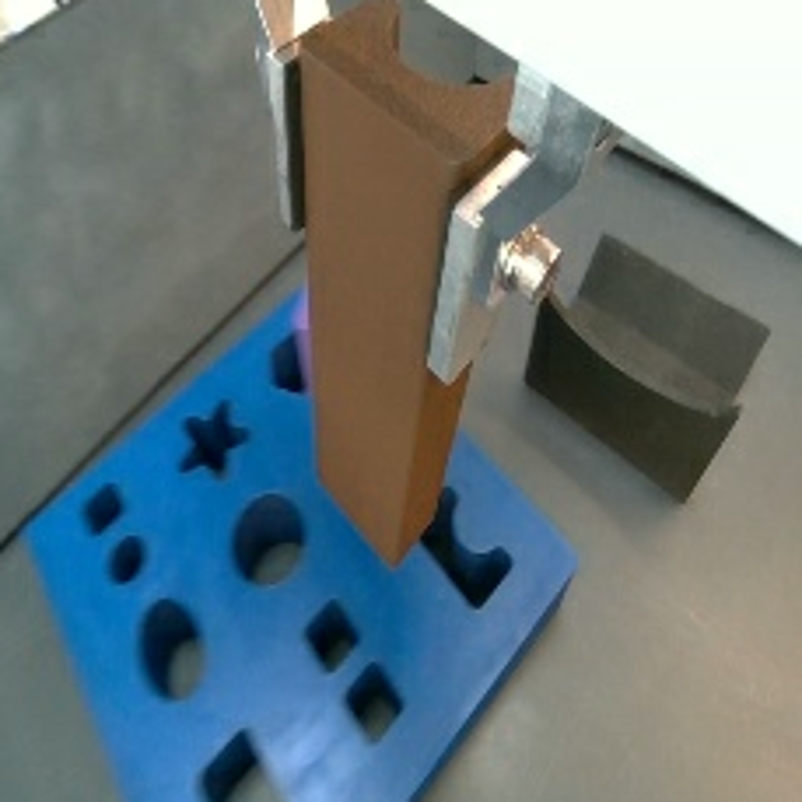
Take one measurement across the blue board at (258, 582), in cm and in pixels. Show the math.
Physical span ~ 23.1 cm
Edge pixels: (126, 443), (434, 768)
Apparent span = sqrt((434 - 126)**2 + (768 - 443)**2) = 448 px
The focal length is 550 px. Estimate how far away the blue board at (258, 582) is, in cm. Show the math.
Distance from the camera = focal length * physical span / apparent span = 550 * 23.1 / 448 = 28.4 cm
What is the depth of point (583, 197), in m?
0.491
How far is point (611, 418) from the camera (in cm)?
35.9
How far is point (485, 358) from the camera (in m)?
0.419
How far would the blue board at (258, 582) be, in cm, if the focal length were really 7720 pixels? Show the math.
Distance from the camera = focal length * physical span / apparent span = 7720 * 23.1 / 448 = 398.1 cm
